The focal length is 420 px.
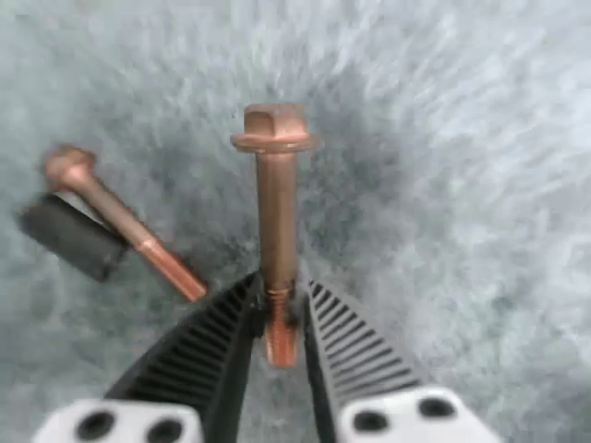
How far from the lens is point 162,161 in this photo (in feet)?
0.538

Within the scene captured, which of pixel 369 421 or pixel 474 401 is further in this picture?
pixel 474 401

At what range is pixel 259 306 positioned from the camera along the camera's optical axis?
11.5 cm

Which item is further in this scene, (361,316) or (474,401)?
(474,401)

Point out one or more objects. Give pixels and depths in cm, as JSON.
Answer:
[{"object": "black sleeve", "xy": [67, 238], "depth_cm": 16.1}, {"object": "copper bolt", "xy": [275, 194], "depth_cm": 10.6}]

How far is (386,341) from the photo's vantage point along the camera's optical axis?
9.3cm

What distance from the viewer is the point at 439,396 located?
76 millimetres

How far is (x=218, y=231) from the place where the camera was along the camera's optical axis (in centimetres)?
16.6

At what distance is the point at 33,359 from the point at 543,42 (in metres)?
0.234

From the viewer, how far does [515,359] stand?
165mm

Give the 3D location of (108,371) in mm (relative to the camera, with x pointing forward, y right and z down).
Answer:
(171, -76, 61)

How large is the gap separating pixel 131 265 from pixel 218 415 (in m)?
0.104

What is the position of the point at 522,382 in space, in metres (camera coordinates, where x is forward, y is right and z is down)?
(0.166, 0.090, 0.064)

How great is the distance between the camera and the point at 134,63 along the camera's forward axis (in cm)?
16.0

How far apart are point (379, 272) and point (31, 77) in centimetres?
15.6

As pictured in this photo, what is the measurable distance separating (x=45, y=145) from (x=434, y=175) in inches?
6.01

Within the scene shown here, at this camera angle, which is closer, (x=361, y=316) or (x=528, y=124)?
(x=361, y=316)

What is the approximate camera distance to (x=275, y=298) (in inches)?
4.71
